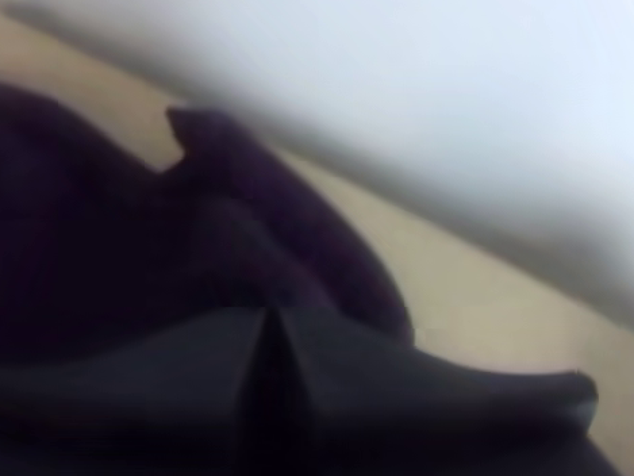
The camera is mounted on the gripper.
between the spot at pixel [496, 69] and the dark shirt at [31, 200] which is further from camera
the spot at pixel [496, 69]

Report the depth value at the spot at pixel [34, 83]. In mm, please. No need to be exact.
372 millimeters

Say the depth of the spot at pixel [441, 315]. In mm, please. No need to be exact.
298 millimeters

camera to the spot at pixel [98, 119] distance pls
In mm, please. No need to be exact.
355 millimeters

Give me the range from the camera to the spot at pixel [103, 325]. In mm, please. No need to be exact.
225 millimeters

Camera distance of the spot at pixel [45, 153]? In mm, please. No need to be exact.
292 millimeters

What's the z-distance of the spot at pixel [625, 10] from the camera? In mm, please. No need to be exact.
269 millimeters

